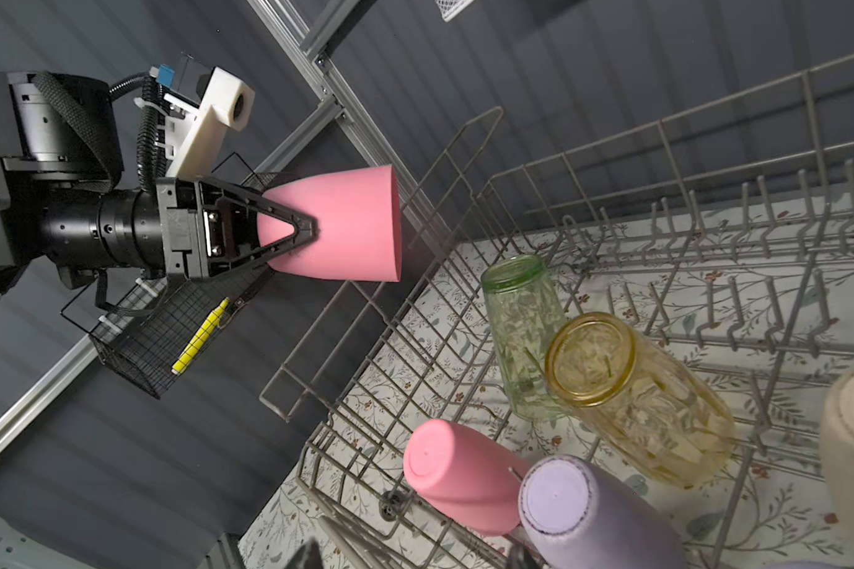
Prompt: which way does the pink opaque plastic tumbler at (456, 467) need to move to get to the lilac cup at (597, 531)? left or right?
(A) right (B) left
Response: (A)

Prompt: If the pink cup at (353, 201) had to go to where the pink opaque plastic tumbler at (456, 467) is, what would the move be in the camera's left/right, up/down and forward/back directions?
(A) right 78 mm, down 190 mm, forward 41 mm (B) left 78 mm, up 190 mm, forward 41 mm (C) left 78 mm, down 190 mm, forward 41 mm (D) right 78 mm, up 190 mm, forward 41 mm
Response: (A)

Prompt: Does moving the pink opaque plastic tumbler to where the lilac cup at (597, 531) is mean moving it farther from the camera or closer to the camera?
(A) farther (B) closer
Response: (B)

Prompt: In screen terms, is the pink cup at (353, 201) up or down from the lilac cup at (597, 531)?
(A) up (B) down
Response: (A)

